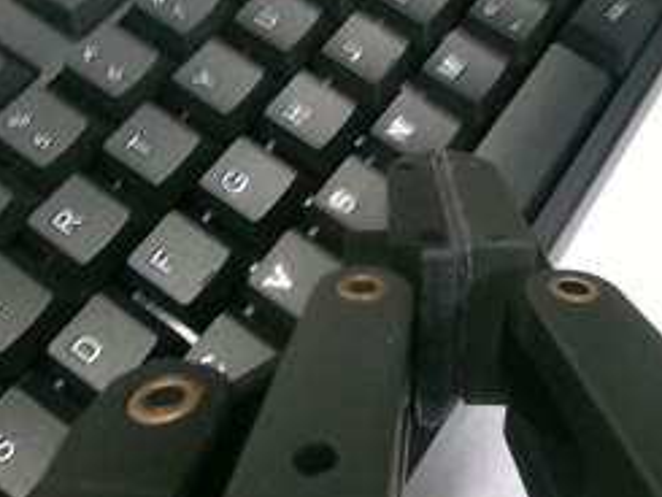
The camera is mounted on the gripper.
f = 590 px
camera to point column 414, row 131 distance pls
[m] Use a full sentence.
Answer: Looking through the camera, point column 414, row 131 is about 0.115 meters away.
Give me the range from the camera to point column 71, row 236. [m] Use a full sentence.
Answer: The distance from the camera to point column 71, row 236 is 0.108 meters.
Tell me the distance from the viewpoint to point column 220, row 60. [m] Use a full sentence.
Answer: From the viewpoint of this photo, point column 220, row 60 is 0.120 meters away.
If I'm looking through this camera, how far away is point column 339, row 31 in m? Use a full sentence.
Answer: Measured from the camera, point column 339, row 31 is 0.123 meters away.
Is point column 566, row 263 or point column 187, row 352 the nearer one? Use a full sentence.
Answer: When point column 566, row 263 and point column 187, row 352 are compared by distance to the camera, the closer is point column 187, row 352.
Please report the distance between the lens and point column 206, row 141. [m] Use a full sentence.
Answer: The distance between the lens and point column 206, row 141 is 0.116 meters.
Point column 220, row 60 is how far from point column 71, row 236 in m? Use a full sentence.
Answer: distance from point column 71, row 236 to point column 220, row 60 is roughly 0.044 meters
